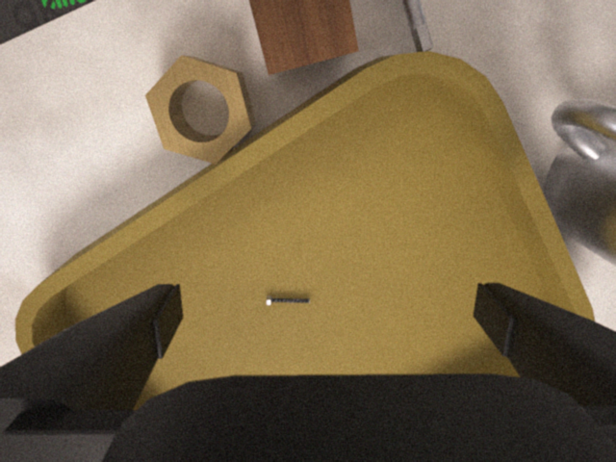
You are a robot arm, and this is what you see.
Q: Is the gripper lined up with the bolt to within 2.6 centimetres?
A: no
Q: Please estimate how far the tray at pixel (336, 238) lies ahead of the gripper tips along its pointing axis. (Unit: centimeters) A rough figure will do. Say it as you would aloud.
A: seven centimetres
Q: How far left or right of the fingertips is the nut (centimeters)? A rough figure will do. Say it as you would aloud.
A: left six centimetres
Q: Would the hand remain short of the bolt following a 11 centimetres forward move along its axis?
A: no
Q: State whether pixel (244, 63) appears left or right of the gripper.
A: left
